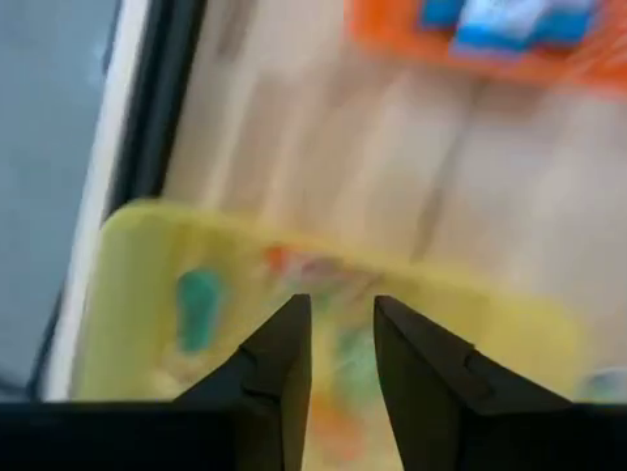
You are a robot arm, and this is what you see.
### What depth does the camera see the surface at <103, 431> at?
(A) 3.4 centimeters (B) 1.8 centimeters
A

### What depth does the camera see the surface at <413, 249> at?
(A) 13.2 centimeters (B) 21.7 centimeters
B

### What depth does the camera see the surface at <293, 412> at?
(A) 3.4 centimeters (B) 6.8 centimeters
B

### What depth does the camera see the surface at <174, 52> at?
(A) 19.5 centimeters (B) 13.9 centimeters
A

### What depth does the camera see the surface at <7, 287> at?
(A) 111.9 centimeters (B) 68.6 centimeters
A

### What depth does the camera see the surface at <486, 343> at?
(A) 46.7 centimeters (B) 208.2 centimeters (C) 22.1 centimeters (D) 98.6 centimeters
C

